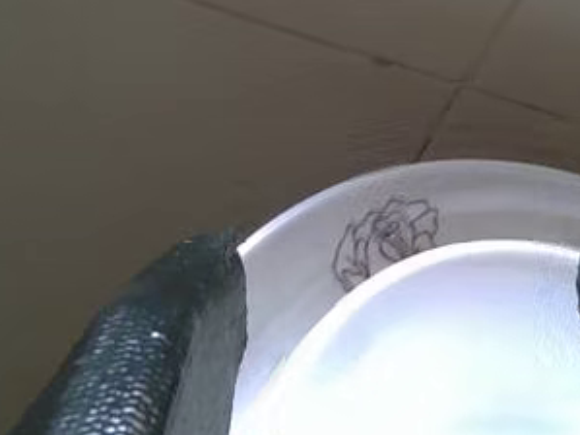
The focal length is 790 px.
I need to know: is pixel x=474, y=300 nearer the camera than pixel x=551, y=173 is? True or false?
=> True
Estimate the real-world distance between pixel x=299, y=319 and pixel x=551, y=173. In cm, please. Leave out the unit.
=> 8.6
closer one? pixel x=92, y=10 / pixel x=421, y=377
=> pixel x=421, y=377
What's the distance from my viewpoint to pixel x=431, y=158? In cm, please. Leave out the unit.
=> 27.6
